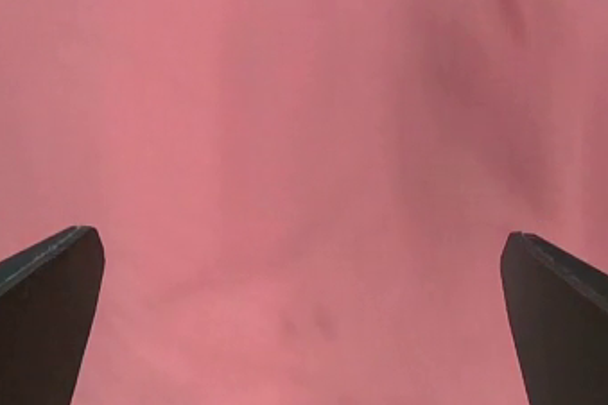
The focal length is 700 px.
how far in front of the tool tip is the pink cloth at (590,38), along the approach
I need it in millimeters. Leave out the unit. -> 171
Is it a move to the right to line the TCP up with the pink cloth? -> yes
